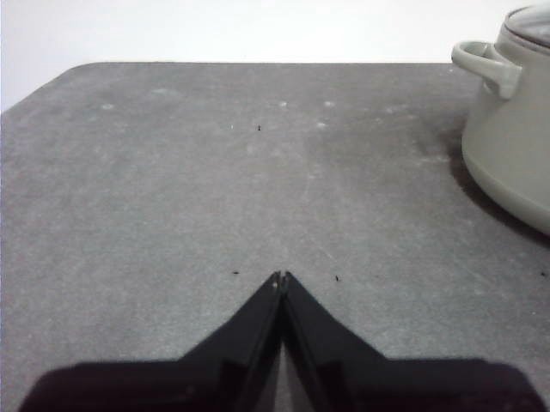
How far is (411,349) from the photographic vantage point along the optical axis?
22.6 centimetres

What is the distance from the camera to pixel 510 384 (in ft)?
0.172

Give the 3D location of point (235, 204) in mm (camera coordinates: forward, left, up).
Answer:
(337, 40, 2)

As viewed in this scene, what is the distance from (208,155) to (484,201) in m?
0.266

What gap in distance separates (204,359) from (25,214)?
31.7 centimetres

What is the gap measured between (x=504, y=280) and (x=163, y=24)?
2.072 ft

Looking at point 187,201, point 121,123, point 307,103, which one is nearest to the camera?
point 187,201

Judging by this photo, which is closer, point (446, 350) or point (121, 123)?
point (446, 350)

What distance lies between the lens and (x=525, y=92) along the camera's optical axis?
273 millimetres

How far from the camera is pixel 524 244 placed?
30.0cm

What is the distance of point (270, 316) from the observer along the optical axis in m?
0.099

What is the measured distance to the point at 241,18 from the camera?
0.650 meters

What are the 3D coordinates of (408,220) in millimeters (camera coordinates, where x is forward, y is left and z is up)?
(323, -105, -11)

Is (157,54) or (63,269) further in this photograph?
(157,54)

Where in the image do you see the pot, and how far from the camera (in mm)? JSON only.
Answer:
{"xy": [512, 147], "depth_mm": 294}

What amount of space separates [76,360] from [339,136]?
0.333 metres

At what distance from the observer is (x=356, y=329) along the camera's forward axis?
237 mm

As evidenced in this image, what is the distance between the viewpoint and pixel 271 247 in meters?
0.294
